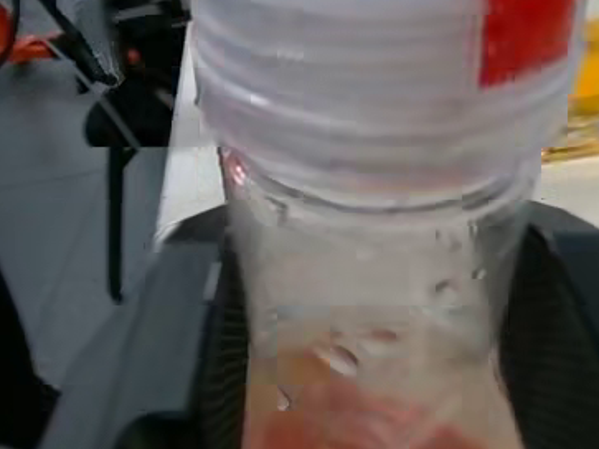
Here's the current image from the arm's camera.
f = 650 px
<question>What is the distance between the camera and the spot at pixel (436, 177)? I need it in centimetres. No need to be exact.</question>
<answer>About 6 centimetres.</answer>
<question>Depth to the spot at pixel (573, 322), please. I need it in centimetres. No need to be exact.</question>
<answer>About 7 centimetres.</answer>
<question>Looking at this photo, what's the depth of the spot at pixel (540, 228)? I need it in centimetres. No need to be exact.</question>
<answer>About 7 centimetres.</answer>
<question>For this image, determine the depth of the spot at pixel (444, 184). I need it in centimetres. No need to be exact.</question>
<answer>About 6 centimetres.</answer>
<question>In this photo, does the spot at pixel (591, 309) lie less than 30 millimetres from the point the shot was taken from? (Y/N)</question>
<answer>N.</answer>
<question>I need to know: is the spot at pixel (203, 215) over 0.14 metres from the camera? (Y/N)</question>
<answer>N.</answer>
